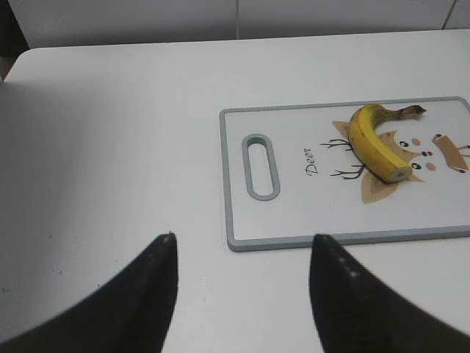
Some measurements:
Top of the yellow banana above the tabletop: 3.8 cm
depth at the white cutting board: 43.5 cm
